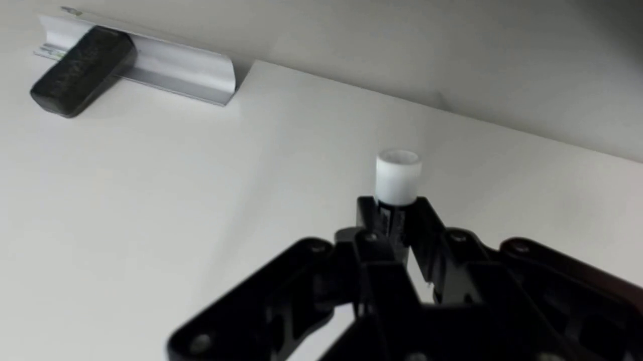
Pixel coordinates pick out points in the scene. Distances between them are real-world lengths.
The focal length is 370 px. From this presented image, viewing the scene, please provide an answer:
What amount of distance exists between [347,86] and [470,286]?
43.4cm

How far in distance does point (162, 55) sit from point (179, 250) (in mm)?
280

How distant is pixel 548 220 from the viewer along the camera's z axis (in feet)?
1.24

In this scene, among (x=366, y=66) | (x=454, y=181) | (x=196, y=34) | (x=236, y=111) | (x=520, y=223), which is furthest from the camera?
(x=196, y=34)

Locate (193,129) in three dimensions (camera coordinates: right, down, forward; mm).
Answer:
(-155, -62, 438)

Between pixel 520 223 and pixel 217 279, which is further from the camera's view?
pixel 520 223

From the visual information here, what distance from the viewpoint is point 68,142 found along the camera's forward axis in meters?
0.42

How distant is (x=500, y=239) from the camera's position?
0.36 meters

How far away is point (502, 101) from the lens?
1.573 feet

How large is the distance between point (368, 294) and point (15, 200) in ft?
1.39

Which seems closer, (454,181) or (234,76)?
(454,181)

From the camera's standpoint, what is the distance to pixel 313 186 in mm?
393

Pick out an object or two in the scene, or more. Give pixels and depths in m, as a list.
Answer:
- marker [397,187]: 0.152 m

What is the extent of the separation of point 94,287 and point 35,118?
0.25 metres

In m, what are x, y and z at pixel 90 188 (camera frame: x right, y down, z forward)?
(-0.241, 0.007, 0.380)

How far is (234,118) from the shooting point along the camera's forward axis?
45.4 cm

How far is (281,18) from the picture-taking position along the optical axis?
50.1 centimetres

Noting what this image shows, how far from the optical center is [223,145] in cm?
42.4
